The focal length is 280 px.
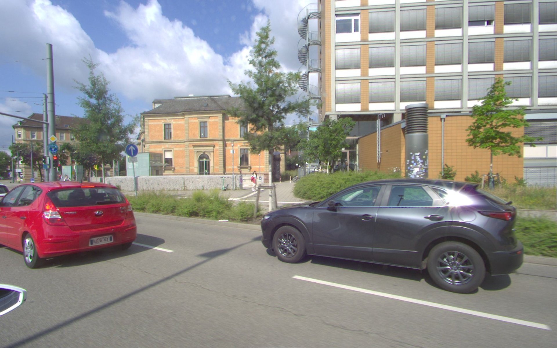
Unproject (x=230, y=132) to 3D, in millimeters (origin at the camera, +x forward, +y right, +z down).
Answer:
(44389, -7488, -7007)

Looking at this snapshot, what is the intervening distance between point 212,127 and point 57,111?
78.8 feet

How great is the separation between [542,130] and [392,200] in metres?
20.3

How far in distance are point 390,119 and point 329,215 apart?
30.2 meters

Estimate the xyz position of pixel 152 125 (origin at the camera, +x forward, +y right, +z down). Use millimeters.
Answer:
(45651, -20315, -8345)

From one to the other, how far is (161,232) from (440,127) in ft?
59.4

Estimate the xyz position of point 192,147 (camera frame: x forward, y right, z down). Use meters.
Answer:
(44.21, -13.47, -4.78)

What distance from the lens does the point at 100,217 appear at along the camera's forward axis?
526 cm

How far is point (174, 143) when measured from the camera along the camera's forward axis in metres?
45.3

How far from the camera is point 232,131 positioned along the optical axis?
1746 inches

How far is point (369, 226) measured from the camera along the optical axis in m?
4.45

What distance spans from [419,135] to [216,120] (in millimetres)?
35969

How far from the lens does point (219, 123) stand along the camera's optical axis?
143 ft

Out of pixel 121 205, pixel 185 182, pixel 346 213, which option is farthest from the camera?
pixel 185 182

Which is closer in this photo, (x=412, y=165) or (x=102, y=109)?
(x=412, y=165)

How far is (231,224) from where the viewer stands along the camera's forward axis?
30.2 feet

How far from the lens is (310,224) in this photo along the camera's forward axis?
4.96 meters

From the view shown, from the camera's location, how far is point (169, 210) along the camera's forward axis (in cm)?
1174

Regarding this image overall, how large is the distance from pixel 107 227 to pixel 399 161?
20.7m

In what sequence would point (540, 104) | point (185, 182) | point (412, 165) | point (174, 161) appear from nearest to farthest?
point (412, 165)
point (185, 182)
point (540, 104)
point (174, 161)

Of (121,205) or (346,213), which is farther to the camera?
(121,205)

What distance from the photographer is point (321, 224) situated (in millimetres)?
4861

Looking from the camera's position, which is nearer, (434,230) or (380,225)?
(434,230)
